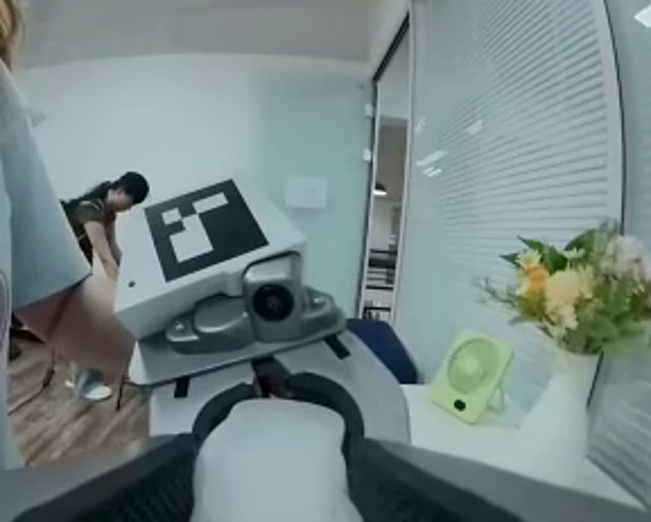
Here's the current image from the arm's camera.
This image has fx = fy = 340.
Operator: Okay, the surface at <82, 127> versus the surface at <534, 202>: which one's closer to the camera?
Robot: the surface at <534, 202>
Operator: Locate the small green fan and estimate the distance from the camera (cm).
Robot: <469, 373>, 61 cm
